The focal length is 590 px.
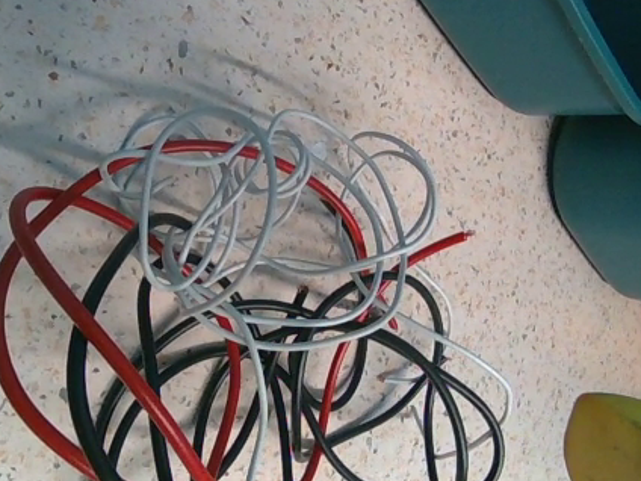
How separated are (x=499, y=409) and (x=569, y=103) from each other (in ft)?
0.496

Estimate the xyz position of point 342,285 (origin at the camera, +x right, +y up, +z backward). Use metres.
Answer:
(0.008, -0.016, -0.225)

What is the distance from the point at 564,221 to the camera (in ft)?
1.088

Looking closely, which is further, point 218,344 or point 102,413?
point 218,344

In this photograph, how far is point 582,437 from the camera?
3.73 inches

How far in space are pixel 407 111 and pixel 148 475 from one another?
0.167 meters

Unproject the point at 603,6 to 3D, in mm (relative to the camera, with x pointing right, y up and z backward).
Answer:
(149, 123, -316)

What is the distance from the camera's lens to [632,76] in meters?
0.284

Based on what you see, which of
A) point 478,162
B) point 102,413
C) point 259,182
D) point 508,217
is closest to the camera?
point 102,413

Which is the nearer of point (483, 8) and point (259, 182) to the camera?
point (259, 182)

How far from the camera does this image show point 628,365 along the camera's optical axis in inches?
16.19

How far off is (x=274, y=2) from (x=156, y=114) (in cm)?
6.1

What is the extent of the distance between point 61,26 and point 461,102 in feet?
0.594

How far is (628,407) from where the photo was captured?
87 millimetres

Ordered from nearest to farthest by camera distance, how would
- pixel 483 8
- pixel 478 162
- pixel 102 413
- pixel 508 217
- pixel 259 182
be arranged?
pixel 102 413 → pixel 259 182 → pixel 483 8 → pixel 478 162 → pixel 508 217

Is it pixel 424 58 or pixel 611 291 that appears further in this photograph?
pixel 611 291

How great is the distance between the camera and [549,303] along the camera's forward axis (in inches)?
13.20

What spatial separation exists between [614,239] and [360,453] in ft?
0.577

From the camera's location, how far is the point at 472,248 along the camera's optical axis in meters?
0.282

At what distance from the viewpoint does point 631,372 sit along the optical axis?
416 millimetres

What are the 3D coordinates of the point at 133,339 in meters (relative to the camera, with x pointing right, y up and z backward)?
(-0.054, -0.029, -0.169)

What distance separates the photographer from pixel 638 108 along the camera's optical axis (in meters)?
0.233

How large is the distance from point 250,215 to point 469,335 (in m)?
0.139
